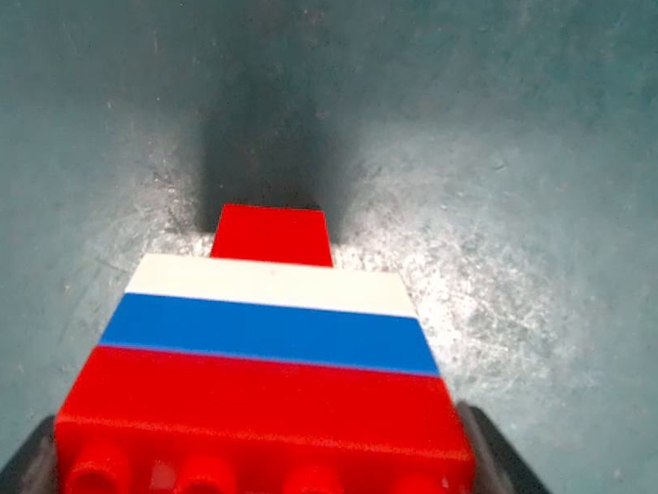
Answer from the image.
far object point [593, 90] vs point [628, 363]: Point [628, 363]
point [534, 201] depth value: 7 in
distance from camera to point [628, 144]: 7 in
